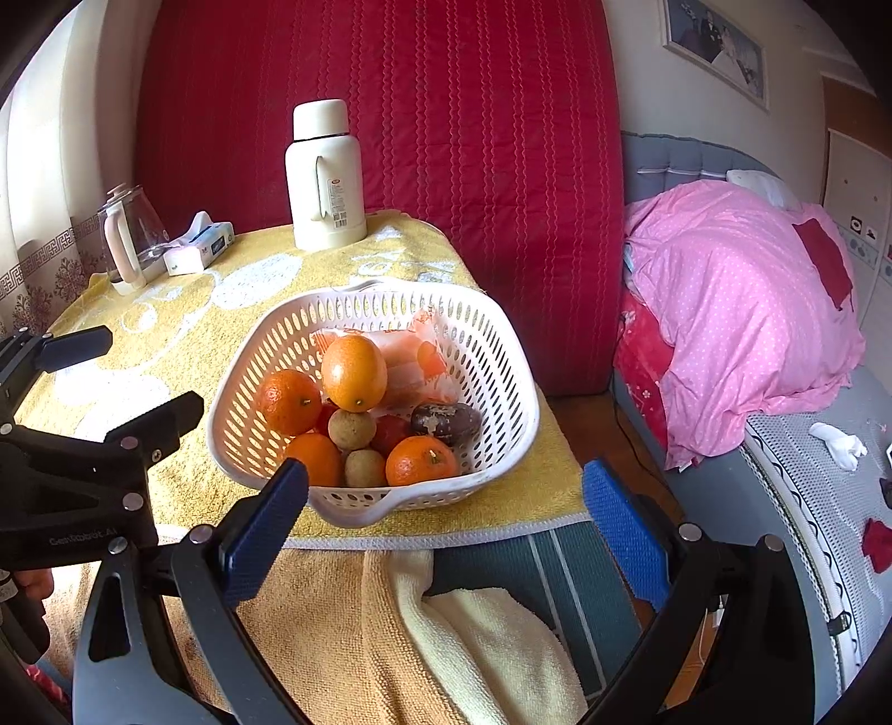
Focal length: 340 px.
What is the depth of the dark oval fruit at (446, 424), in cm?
20.6
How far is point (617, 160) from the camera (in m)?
0.920
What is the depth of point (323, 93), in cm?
75.8
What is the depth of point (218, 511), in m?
0.169
